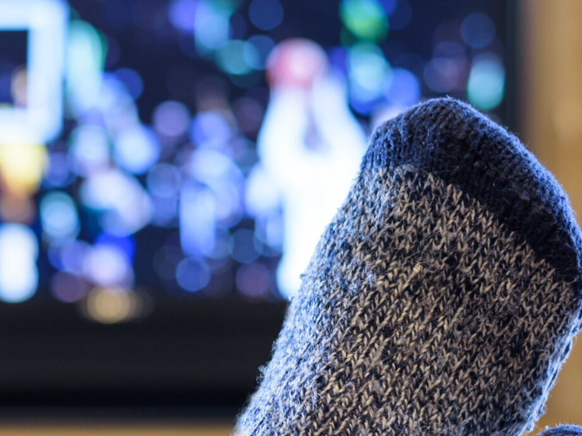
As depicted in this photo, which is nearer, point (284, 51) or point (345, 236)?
point (345, 236)

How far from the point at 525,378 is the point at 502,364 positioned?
18 millimetres

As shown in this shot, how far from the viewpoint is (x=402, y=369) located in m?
0.75

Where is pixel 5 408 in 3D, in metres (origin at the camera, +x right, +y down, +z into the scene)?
(-0.40, 0.27, 1.98)

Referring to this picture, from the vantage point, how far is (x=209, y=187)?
1960mm

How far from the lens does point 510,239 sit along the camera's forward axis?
2.58 ft

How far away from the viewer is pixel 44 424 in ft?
5.97

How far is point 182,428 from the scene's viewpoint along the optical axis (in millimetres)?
1817

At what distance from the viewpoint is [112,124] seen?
1.94 meters

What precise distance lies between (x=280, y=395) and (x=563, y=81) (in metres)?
1.43

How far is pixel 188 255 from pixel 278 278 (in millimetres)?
129

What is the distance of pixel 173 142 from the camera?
1951 millimetres

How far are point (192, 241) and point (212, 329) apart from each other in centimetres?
13

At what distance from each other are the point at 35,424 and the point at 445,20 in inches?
31.0

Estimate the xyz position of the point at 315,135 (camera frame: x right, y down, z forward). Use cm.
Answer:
(3, -11, 198)

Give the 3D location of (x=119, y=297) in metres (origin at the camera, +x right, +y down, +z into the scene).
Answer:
(-0.24, 0.11, 1.96)

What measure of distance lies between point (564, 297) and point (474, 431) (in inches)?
3.5

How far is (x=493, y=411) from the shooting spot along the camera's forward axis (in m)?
0.78

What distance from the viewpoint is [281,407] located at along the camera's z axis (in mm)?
710
